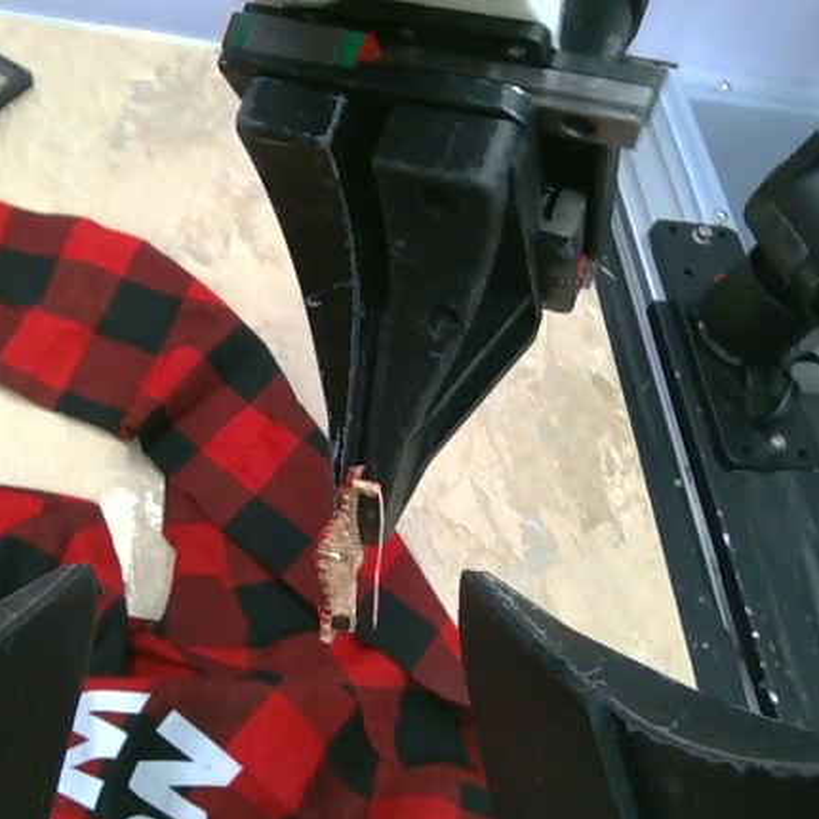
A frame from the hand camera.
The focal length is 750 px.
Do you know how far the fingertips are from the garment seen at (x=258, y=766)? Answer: 15.8 cm
